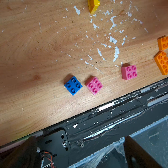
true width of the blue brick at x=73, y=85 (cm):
3.1
